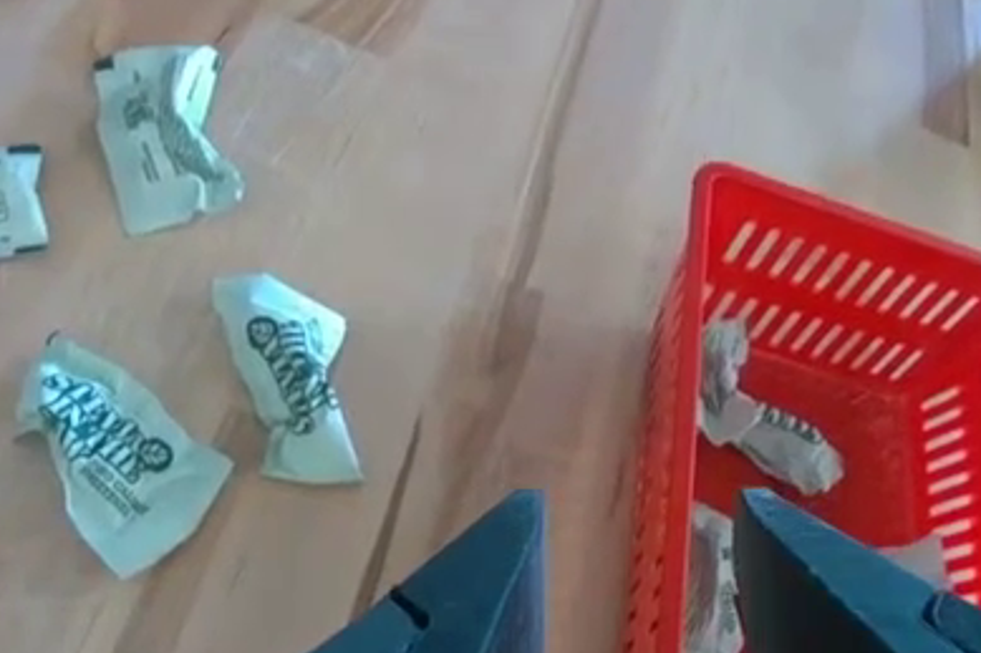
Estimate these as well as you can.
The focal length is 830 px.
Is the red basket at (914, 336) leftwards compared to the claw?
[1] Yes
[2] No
2
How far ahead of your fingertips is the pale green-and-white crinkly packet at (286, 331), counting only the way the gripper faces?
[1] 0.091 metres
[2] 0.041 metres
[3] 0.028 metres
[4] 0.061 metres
1
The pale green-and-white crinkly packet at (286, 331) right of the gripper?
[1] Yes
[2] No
2
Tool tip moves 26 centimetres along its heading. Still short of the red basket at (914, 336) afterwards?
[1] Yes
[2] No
2
